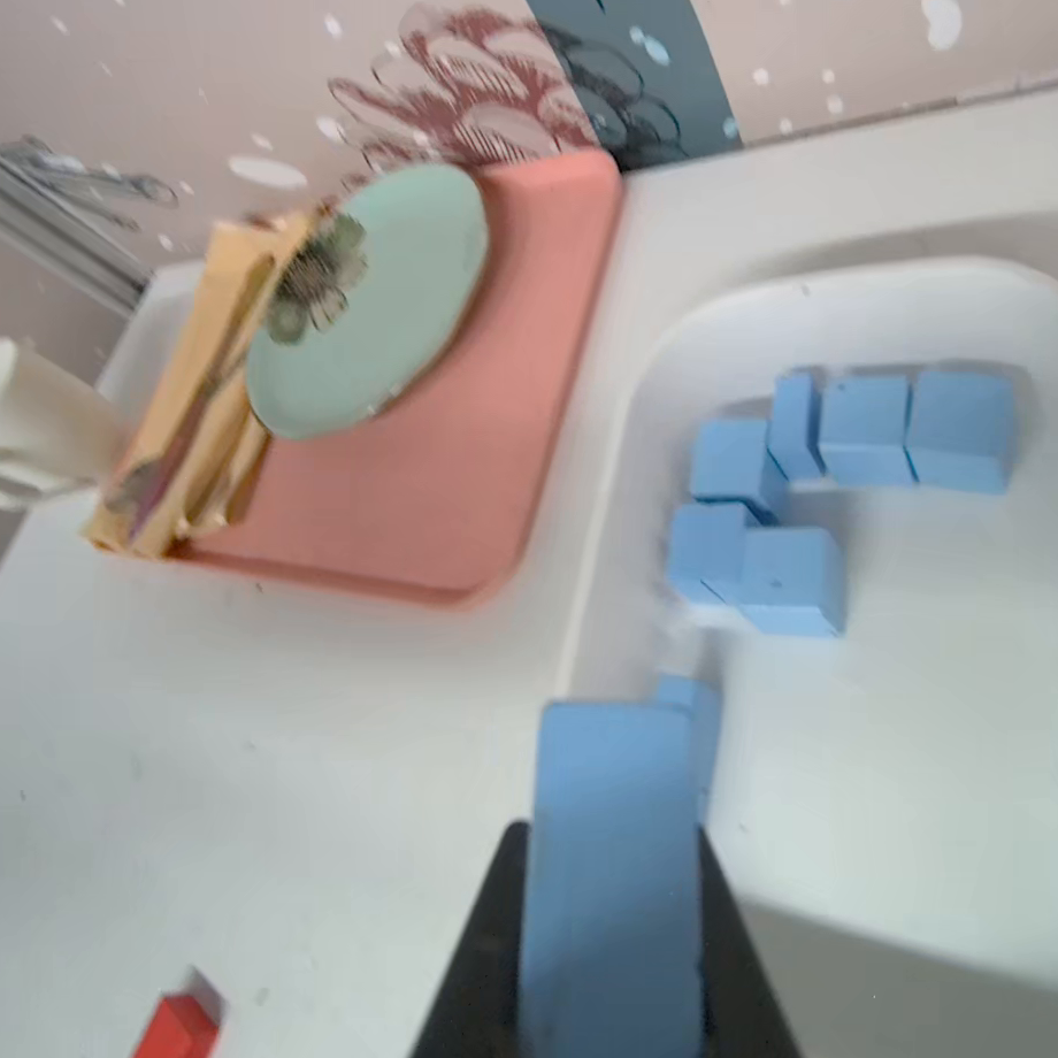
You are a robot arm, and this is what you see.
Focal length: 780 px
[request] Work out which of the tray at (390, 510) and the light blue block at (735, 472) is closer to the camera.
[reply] light blue block
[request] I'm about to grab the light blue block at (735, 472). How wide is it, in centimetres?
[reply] 3.7
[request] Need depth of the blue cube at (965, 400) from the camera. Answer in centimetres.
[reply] 27.0
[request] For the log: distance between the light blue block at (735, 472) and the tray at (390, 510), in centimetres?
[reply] 21.3
